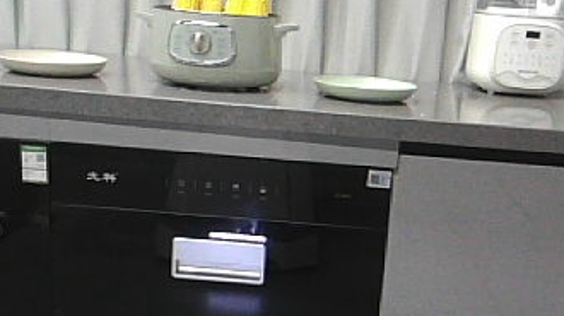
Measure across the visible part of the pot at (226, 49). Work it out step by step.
Real size ≈ 24.5 cm
Opposite edges: (151, 43), (281, 55)
Size in the image = sqrt((281 - 151)^2 + (55 - 43)^2) = 131 px
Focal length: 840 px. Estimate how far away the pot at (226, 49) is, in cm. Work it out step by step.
Depth = focal length * real size / size in the image = 840 * 24.5 / 131 = 157.1 cm
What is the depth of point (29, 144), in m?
1.423
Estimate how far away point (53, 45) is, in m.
1.975
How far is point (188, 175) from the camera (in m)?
1.427
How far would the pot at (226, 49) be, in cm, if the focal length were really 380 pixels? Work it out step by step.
Depth = focal length * real size / size in the image = 380 * 24.5 / 131 = 71.1 cm
